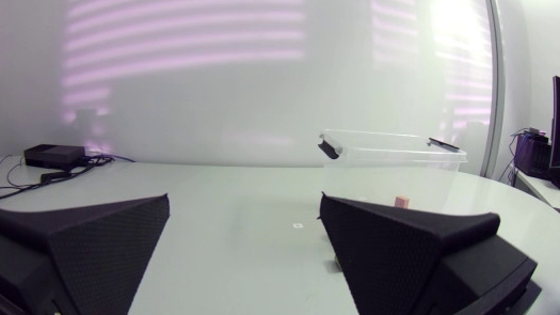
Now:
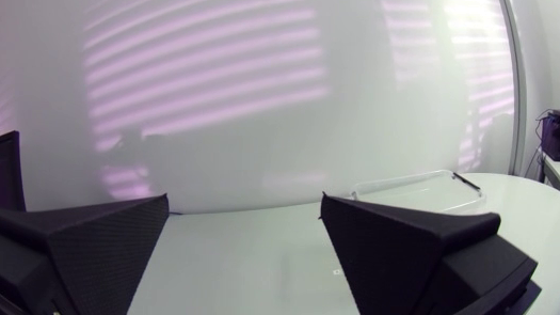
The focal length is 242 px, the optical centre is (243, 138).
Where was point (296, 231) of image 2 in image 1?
[253, 186]
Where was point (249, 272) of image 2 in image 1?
[195, 216]
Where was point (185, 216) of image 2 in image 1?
[137, 163]
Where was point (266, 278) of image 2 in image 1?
[214, 222]
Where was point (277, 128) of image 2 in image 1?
[247, 82]
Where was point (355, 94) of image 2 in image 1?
[331, 63]
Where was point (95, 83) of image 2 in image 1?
[75, 18]
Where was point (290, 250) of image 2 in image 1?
[245, 201]
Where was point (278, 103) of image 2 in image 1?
[252, 57]
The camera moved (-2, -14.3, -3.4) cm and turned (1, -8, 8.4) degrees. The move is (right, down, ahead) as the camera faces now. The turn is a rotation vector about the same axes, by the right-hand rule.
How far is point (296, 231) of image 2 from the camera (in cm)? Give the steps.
In image 1: (253, 186)
Lens distortion: too large to triangulate
Depth ~ 66.5 cm
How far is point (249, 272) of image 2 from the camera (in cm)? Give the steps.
In image 1: (195, 216)
Lens distortion: too large to triangulate
Depth ~ 51.2 cm
